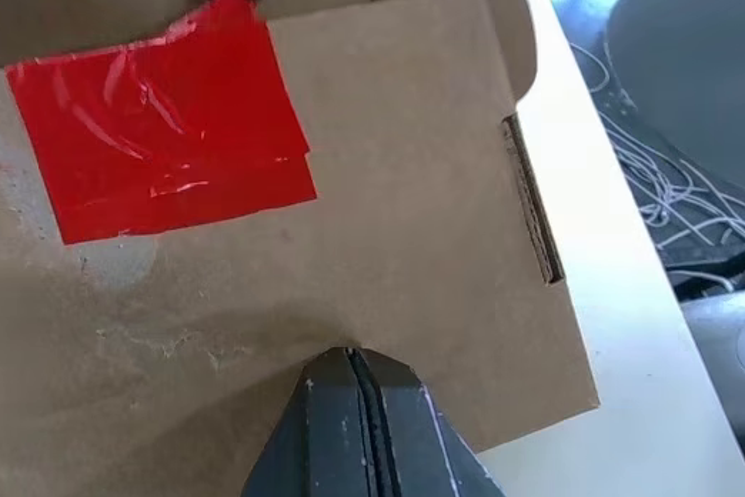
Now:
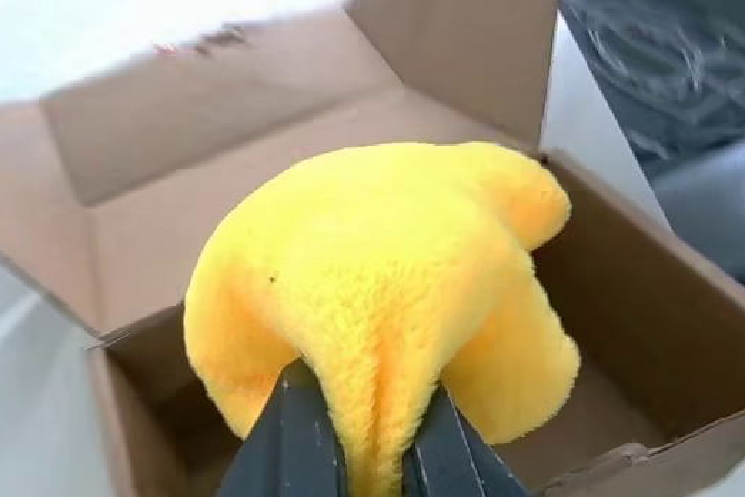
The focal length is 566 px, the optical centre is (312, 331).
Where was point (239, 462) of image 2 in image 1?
on the gripper
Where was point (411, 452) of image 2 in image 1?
on the gripper
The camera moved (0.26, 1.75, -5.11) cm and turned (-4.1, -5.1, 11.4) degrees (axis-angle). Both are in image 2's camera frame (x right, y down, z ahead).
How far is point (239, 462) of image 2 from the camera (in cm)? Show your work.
In image 1: it moves with the camera, so can't triangulate
Depth ~ 6.7 cm
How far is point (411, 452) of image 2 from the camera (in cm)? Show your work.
In image 1: it moves with the camera, so can't triangulate
Depth ~ 6.8 cm
